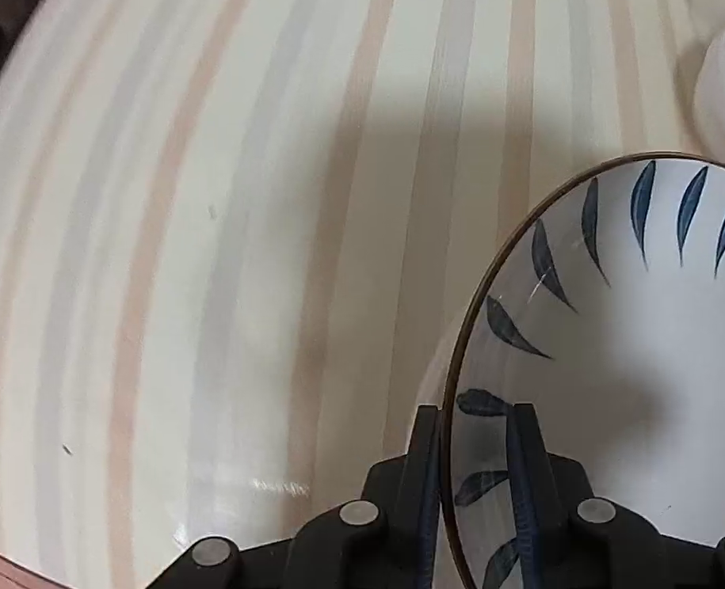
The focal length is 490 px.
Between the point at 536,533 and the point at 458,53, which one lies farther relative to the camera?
the point at 458,53

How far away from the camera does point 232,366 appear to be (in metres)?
0.211

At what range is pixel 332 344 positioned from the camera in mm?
211

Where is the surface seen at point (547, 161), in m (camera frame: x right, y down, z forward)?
(0.092, -0.068, 0.227)

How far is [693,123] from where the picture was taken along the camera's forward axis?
0.761ft

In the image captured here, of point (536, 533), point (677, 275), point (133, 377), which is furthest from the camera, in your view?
point (133, 377)

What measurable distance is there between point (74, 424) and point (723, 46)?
39.6 cm

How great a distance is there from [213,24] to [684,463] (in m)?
0.326

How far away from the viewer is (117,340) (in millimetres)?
214

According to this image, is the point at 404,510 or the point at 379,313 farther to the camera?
the point at 379,313

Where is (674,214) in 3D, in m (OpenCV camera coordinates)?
(0.106, -0.028, 0.141)

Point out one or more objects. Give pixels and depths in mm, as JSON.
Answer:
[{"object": "striped counter", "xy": [230, 149], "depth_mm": 231}]

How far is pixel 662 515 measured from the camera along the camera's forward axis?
0.151 m

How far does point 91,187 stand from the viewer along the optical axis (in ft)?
0.755

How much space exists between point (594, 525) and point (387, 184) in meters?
0.185

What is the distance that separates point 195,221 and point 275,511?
137mm

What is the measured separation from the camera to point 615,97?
235mm

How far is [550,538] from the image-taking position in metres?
0.067
